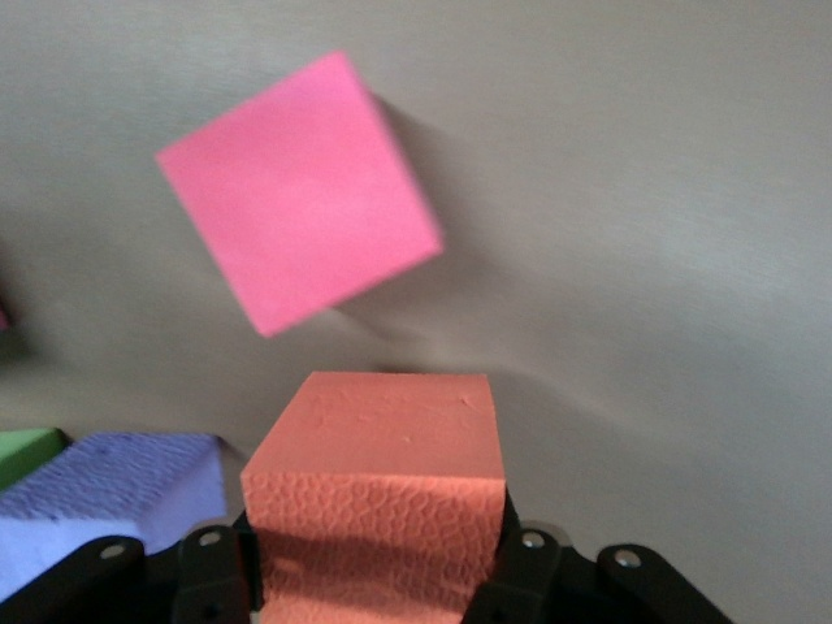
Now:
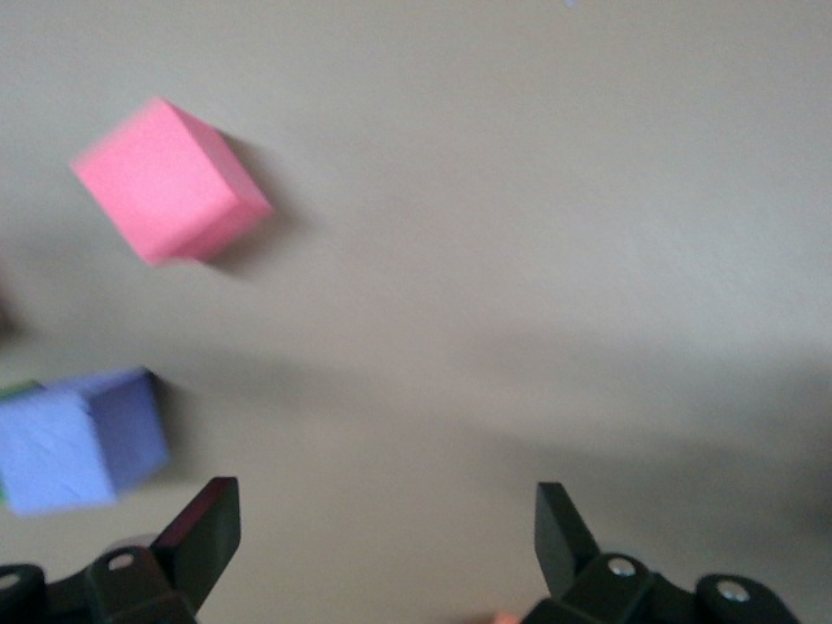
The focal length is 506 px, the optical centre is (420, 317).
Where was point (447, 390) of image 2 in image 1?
[646, 534]
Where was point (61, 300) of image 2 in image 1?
[109, 328]
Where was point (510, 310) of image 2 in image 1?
[767, 443]
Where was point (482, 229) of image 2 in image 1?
[761, 325]
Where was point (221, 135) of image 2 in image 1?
[388, 113]
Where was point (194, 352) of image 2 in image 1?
hidden
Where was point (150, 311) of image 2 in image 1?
[238, 363]
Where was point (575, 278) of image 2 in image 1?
out of view
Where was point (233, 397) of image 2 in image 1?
hidden
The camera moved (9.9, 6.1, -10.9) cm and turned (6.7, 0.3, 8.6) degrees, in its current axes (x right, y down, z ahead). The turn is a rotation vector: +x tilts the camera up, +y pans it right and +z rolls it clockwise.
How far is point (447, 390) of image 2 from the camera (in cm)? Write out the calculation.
Same point in image 1: (646, 534)
Lens distortion: small
With the camera's turn undone = (646, 534) rotated by (-6.7, -0.3, -8.6) degrees = (691, 568)
Parallax in x = 691 - 447 = 244 px
Pixels from centre = 691 - 420 = 271 px
Depth = (focal length × move right - pixels from centre × move ahead) / parallax = (506 × 9.9 - 271 × (-10.9)) / 244 = (5009.4 - (-2953.9)) / 244 = 7963.3 / 244 = 32.6 cm
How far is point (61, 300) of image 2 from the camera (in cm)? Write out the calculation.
Same point in image 1: (109, 328)
Lens distortion: small
With the camera's turn undone = (109, 328) rotated by (-6.7, -0.3, -8.6) degrees = (110, 435)
Parallax in y = 435 - 300 = 135 px
Pixels from centre = 435 - 317 = 118 px
Depth = (focal length × move down - pixels from centre × move ahead) / parallax = (506 × 6.1 - 118 × (-10.9)) / 135 = (3086.6 - (-1286.2)) / 135 = 4372.8 / 135 = 32.4 cm
